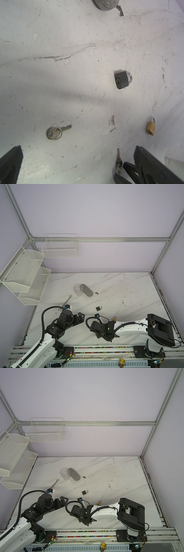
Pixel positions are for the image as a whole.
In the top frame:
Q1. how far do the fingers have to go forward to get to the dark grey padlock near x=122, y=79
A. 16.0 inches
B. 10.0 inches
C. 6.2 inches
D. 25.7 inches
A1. C

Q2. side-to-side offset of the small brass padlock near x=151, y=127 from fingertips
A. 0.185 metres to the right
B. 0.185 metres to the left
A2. A

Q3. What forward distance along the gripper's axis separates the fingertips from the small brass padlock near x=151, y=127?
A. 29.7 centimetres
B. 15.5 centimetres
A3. B

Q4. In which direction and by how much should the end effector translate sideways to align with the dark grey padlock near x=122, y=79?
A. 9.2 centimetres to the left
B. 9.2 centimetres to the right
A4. B

